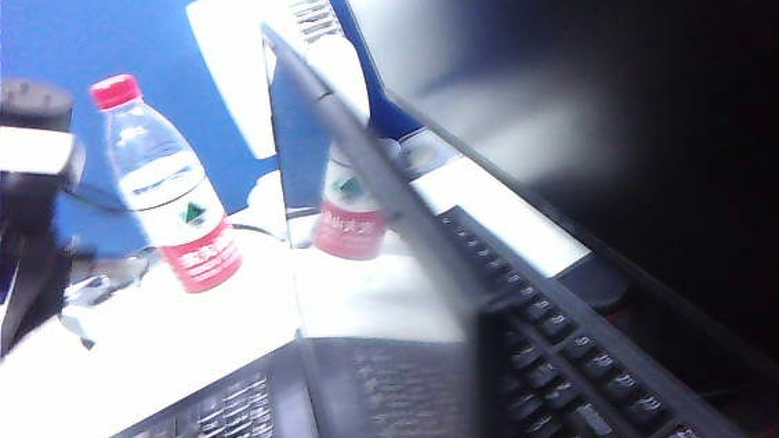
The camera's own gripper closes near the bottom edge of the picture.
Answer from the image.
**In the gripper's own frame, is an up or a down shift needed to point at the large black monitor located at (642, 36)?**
up

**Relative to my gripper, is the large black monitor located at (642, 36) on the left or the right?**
right

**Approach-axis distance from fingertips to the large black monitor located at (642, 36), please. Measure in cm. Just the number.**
10.2

